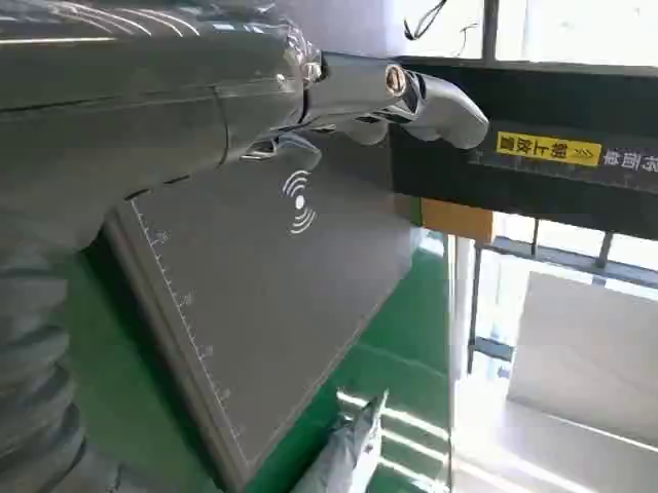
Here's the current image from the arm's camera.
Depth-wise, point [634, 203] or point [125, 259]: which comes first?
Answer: Point [125, 259]
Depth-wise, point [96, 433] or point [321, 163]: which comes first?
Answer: Point [96, 433]
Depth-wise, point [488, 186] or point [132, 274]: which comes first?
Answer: Point [132, 274]
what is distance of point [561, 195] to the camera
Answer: Approx. 38.3 centimeters
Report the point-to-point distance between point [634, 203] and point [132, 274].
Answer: Approx. 38.3 centimeters
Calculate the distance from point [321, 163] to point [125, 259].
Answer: Approx. 18.7 centimeters
